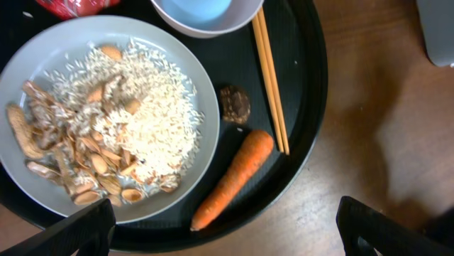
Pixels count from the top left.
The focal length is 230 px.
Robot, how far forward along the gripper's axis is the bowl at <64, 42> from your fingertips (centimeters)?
14 cm or so.
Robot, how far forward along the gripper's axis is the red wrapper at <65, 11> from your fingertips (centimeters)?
15 cm or so.
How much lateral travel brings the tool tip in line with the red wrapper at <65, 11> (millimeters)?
Maybe 141 mm to the left.
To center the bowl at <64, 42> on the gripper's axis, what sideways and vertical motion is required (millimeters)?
Go 145 mm to the left and 52 mm up.
